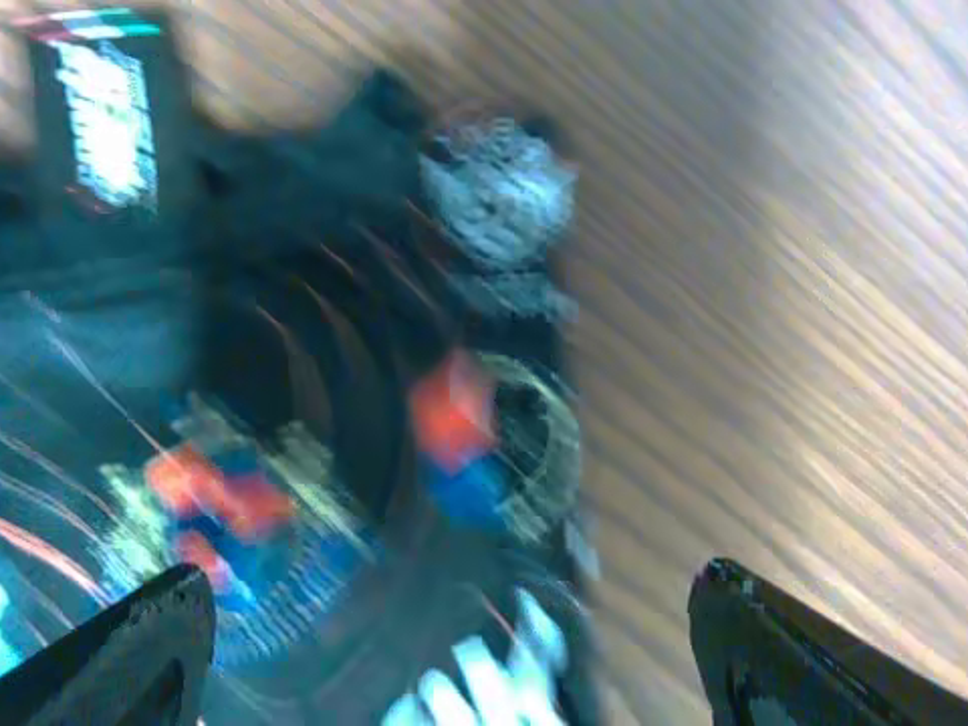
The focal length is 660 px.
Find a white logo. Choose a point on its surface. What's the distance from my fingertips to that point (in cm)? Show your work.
Where the fingertips would meet: at (448, 596), depth ≈ 9.5 cm
White logo: at (101, 77), depth ≈ 13.4 cm
Forward = object depth - fingertip depth = 13.4 - 9.5 = 3.9 cm
Right of the fingertips ≈ -7.2 cm
Down from the fingertips ≈ -9.3 cm
Straight-line distance = sqrt(forward^2 + right^2 + down^2) = sqrt(3.9^2 + (-7.2)^2 + (-9.3)^2) = 12.4 cm
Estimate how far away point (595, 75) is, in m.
0.159
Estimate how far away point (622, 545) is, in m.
0.176
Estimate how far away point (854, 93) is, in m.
0.173
